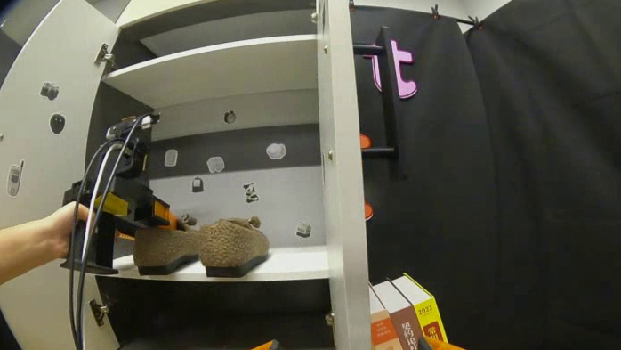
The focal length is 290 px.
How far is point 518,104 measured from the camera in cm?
74.1

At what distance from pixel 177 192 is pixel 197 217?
9.7 cm

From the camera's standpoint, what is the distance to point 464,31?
97.4cm

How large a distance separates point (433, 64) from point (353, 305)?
1022mm

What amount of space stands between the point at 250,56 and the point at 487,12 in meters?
1.708

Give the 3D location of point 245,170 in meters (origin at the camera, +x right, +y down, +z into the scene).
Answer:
(-0.169, -0.016, 0.731)

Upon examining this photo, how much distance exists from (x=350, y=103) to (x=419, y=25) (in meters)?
1.097

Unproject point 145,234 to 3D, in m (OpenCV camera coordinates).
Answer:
(-0.281, 0.102, 0.410)

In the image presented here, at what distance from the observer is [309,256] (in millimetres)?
531

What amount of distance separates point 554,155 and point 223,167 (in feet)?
3.127

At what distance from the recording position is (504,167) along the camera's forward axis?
0.800 meters

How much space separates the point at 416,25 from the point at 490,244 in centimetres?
99.1

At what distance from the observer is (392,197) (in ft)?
2.680

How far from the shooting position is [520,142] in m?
0.741

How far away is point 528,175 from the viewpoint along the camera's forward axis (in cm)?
70.2

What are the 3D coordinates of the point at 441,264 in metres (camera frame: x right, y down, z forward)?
(0.404, 0.310, 0.768)

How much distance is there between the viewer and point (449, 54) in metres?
0.912

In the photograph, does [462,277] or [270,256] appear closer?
[270,256]

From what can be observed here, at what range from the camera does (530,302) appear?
607mm

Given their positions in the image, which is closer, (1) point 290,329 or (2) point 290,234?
(1) point 290,329

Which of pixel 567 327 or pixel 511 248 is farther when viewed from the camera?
pixel 511 248
